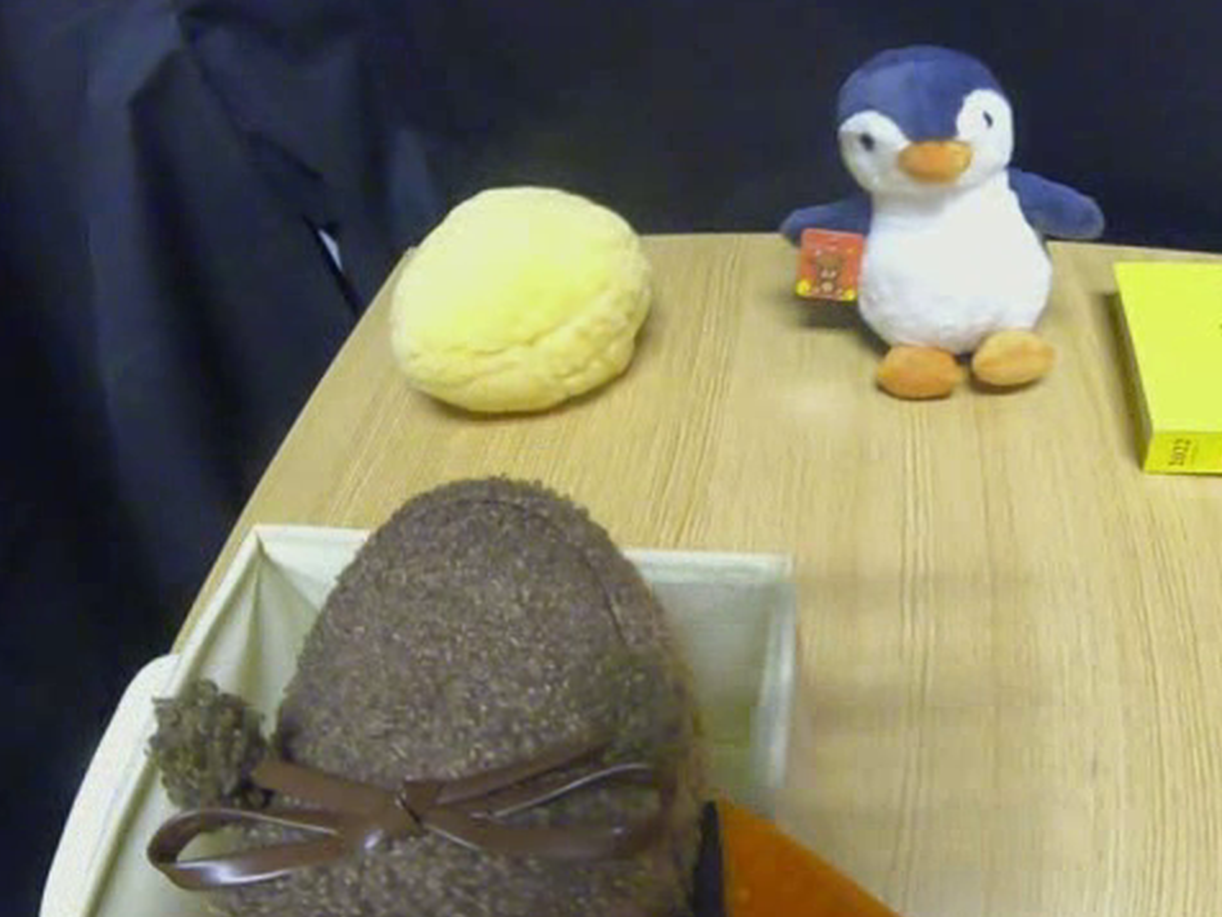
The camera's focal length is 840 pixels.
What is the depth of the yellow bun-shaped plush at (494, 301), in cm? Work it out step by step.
True size ≈ 16.2 cm
Edges: (388, 301), (650, 301)
Apparent size = 650 - 388 = 262 px
Depth = focal length · true size / apparent size = 840 · 16.2 / 262 = 51.9 cm
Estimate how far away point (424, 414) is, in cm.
55.7
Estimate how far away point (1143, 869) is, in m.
0.297
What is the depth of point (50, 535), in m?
0.673
